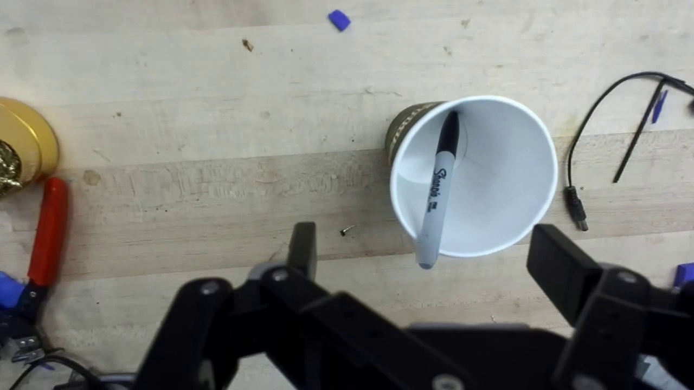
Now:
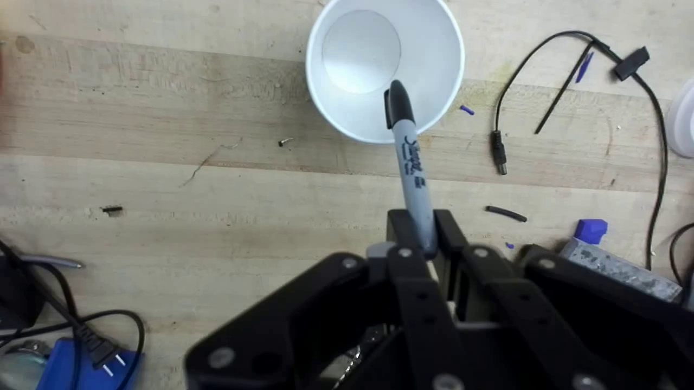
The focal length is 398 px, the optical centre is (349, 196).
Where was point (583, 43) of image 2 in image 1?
[654, 82]
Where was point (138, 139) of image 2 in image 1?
[202, 248]
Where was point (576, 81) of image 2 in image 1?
[651, 122]
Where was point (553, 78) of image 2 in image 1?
[625, 123]
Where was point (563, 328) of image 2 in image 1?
on the gripper
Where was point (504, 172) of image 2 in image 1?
[585, 228]
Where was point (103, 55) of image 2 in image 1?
[163, 175]
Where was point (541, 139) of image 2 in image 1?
[622, 187]
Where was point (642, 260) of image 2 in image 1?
out of view
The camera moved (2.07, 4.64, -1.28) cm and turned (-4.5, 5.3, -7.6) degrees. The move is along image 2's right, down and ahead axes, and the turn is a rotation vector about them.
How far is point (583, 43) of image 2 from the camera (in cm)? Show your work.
Match in image 1: (654, 82)
Lens distortion: small
Without the rotation = (654, 82) rotated by (4.5, -5.3, 7.6) degrees = (618, 94)
Disparity in y = 94 - 43 = 51 px
Pixels from centre = 94 - 196 = -102 px
Depth = (focal length * move down - pixels from centre * move ahead) / disparity = (398 * 4.64 - (-102) * (-1.28)) / 51 = (1846.72 - 130.56) / 51 = 1716.16 / 51 = 33.7 cm
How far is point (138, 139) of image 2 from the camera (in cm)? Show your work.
Match in image 1: (202, 248)
Lens distortion: small
Without the rotation = (202, 248) rotated by (4.5, -5.3, 7.6) degrees = (156, 195)
Disparity in y = 195 - 139 = 56 px
Pixels from centre = 195 - 196 = -1 px
Depth = (focal length * move down - pixels from centre * move ahead) / disparity = (398 * 4.64 - (-1) * (-1.28)) / 56 = (1846.72 - 1.28) / 56 = 1845.44 / 56 = 33.0 cm
